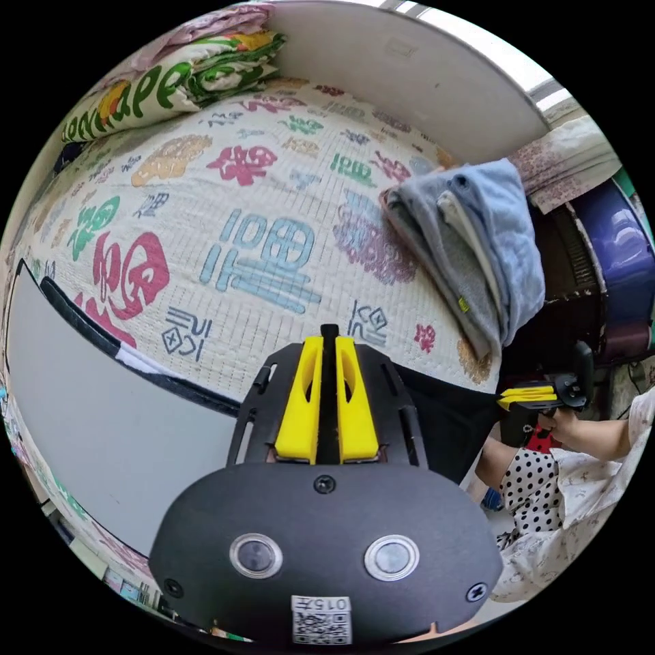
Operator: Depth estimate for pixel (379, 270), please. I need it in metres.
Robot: 0.193 m.
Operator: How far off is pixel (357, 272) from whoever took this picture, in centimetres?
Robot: 18.1 cm.
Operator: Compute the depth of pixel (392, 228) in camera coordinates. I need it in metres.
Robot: 0.210 m.
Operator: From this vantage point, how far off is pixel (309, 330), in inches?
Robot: 6.3 in.
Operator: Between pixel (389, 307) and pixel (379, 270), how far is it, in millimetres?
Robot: 41 mm.
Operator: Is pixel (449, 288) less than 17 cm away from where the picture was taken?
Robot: No.
